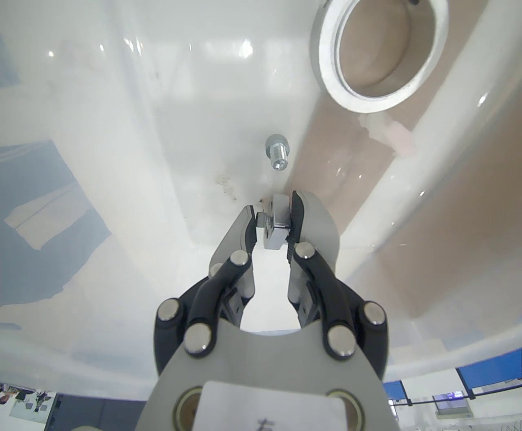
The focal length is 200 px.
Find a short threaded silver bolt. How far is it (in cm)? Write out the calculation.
Location: (277, 157)
Endpoints: (276, 134), (278, 170)
Size in pixels = √((278 − 276)² + (170 − 134)²) = 36 px
True size ≈ 2.0 cm
Distance = focal length × true size / size in pixels = 200 × 2.0 / 36 = 11.1 cm
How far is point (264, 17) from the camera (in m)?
0.071
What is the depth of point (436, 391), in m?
2.491
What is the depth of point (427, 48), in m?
0.073
